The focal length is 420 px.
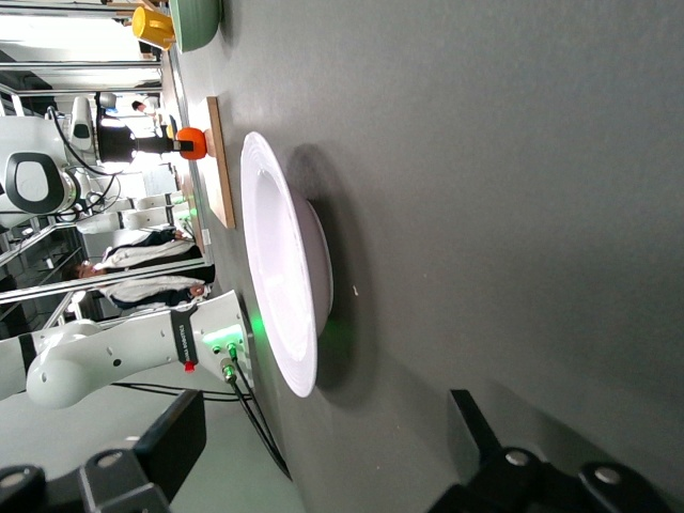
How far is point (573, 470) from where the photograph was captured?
0.13 meters

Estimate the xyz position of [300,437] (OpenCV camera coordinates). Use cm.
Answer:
(-5.8, 23.7, 54.3)

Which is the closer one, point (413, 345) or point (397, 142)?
point (397, 142)

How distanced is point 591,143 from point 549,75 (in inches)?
0.93

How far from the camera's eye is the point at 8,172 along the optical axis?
656mm

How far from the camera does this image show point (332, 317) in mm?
328

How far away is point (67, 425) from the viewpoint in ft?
2.82

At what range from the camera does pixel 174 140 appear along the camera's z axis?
761 mm

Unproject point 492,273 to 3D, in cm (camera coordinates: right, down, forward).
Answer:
(5.4, 0.6, 15.2)

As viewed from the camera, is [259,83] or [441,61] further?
[259,83]

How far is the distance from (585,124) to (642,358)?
6.3 centimetres

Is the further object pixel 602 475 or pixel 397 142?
pixel 397 142

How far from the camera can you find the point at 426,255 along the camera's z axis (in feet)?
0.62

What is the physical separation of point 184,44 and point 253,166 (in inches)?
11.38

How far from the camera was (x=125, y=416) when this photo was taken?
2.876 ft

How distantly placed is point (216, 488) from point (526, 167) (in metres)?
0.77

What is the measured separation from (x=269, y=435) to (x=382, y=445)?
57.5 cm

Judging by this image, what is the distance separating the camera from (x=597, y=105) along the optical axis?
10.4 cm

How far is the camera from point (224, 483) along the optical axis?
2.329ft

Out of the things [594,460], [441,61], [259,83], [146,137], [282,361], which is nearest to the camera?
[594,460]

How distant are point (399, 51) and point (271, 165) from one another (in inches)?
5.08

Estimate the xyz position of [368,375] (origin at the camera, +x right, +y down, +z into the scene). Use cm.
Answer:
(1.6, 8.0, 28.3)

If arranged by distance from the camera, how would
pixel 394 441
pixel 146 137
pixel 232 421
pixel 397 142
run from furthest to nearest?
pixel 232 421 → pixel 146 137 → pixel 394 441 → pixel 397 142
